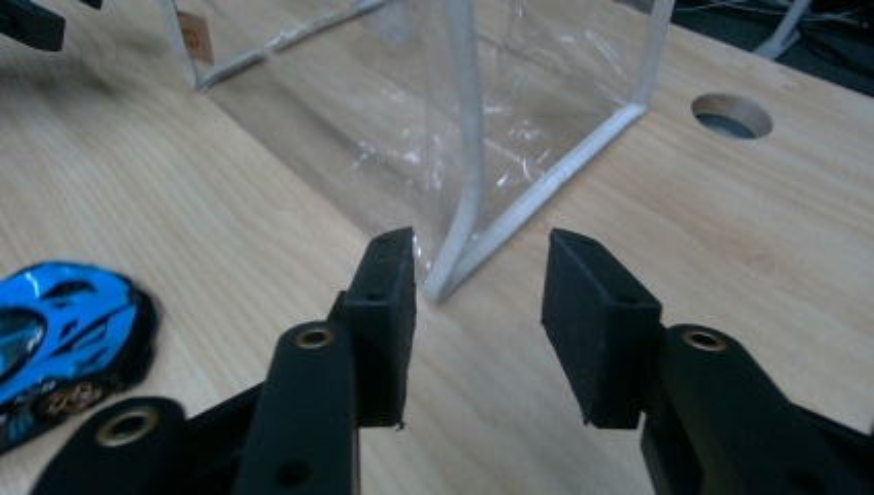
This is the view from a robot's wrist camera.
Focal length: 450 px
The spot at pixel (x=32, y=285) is 0.023 meters above the work surface.
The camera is 0.183 meters above the work surface.
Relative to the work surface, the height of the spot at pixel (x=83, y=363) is 0.020 meters.
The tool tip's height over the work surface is 0.089 meters.
